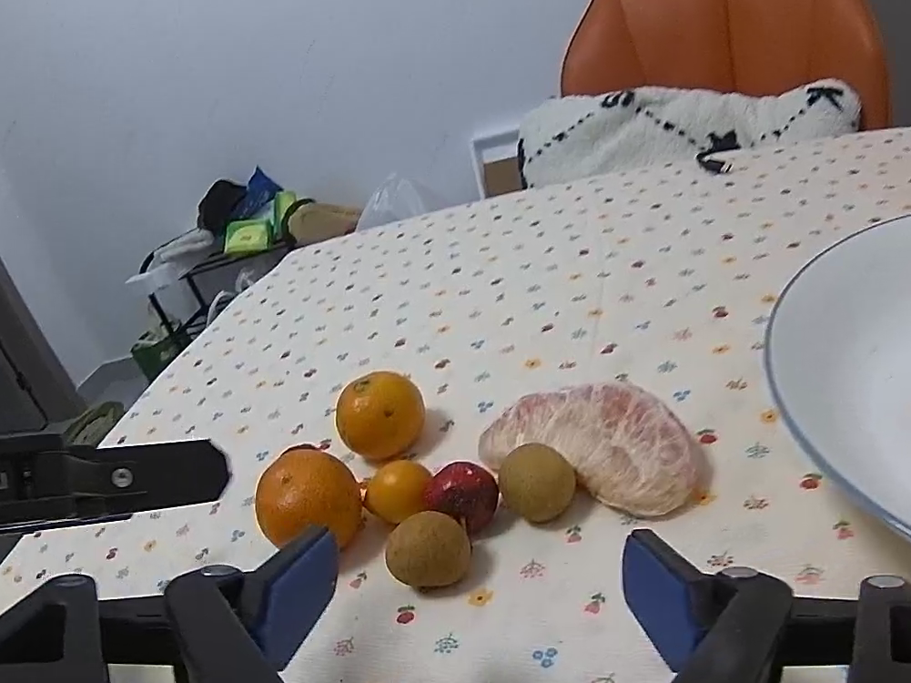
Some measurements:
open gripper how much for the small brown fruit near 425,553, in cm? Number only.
2.8
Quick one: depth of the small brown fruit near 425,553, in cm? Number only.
21.4
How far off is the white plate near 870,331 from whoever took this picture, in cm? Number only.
23.1
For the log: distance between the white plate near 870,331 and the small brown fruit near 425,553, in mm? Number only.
184
